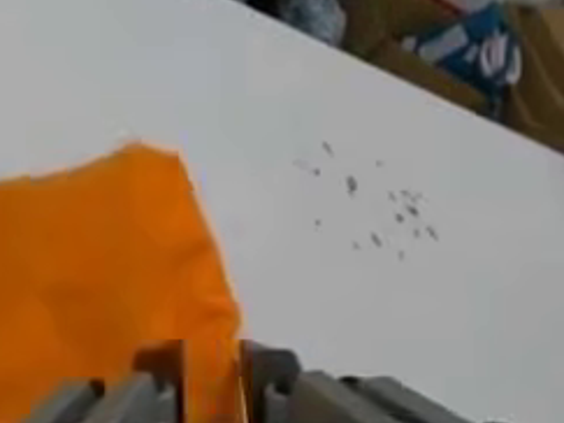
Of the surface at 472,91 and the surface at 184,52, the camera is farther from the surface at 472,91.
Weighing the surface at 212,145 against the surface at 423,198 for camera distance, the nearer is the surface at 212,145.
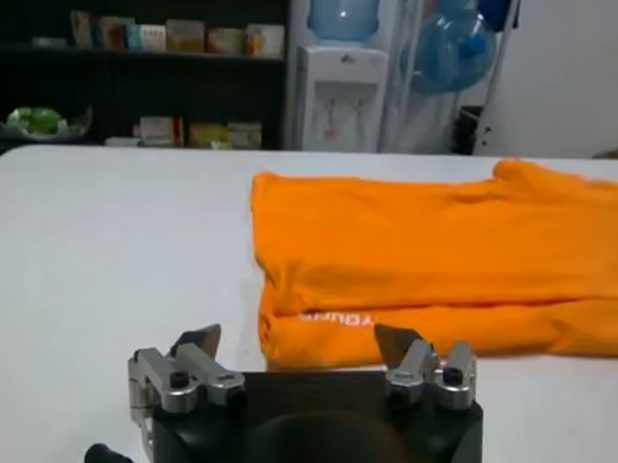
Of the surface at 437,147 and the surface at 608,417, the camera is farther from the surface at 437,147.
Weighing the surface at 131,157 against the surface at 538,123 for camera distance, the nearer is the surface at 131,157.
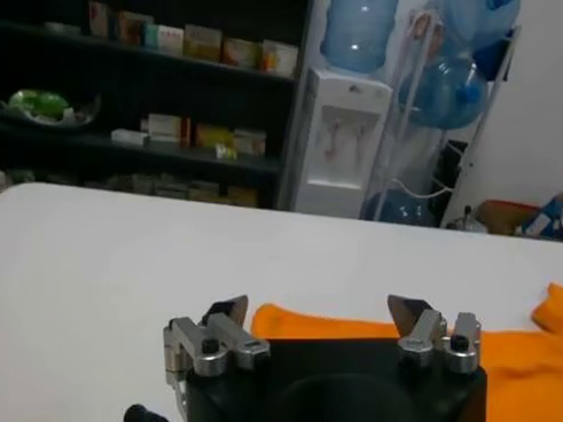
Of the surface at 485,279 and the surface at 518,319, the camera is farther from the surface at 485,279.
Weighing the surface at 159,77 against the surface at 552,193 for camera distance, the nearer is the surface at 159,77.
